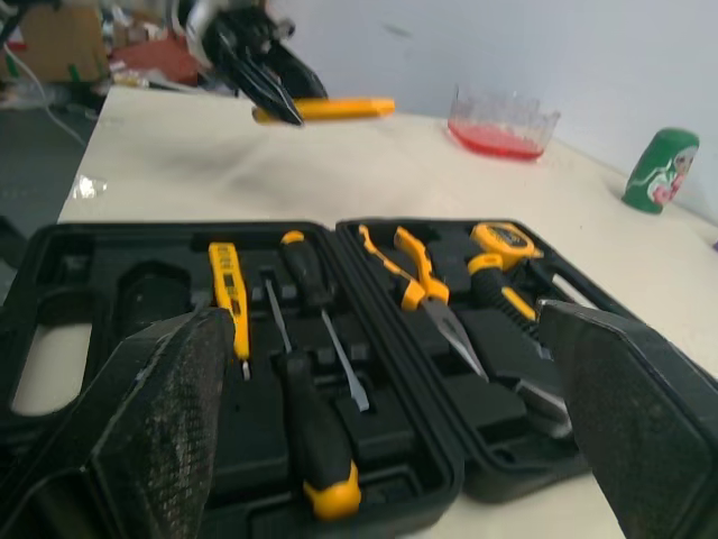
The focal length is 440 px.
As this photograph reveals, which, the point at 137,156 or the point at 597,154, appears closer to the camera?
the point at 137,156

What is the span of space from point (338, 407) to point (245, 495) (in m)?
0.05

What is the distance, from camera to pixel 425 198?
494 millimetres

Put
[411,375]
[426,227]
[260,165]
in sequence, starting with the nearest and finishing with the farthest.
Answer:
1. [411,375]
2. [426,227]
3. [260,165]

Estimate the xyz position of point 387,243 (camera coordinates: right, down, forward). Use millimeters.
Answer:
(26, -23, 370)

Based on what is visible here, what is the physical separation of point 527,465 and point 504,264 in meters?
0.19

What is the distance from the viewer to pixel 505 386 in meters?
0.24

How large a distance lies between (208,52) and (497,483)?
1.189 feet

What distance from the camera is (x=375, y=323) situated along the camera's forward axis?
25.2 centimetres

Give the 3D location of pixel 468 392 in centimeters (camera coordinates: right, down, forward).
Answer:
(5.6, 6.1, 22.1)

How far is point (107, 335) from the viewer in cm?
21.9

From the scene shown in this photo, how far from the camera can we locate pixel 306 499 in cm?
17.7

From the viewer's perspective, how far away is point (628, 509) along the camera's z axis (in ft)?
0.23

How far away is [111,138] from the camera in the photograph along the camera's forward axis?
1.596ft

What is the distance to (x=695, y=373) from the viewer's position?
0.209 feet

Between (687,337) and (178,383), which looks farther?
(687,337)

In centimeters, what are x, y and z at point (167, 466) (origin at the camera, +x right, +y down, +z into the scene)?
(-2.7, 2.8, 6.3)

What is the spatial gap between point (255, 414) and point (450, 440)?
3.40 inches

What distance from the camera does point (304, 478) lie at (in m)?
0.18

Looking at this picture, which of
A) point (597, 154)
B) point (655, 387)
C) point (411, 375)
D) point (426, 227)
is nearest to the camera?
point (655, 387)

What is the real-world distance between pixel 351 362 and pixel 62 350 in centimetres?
15.2

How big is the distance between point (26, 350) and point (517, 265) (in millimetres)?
325

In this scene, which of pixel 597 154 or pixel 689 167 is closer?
pixel 689 167
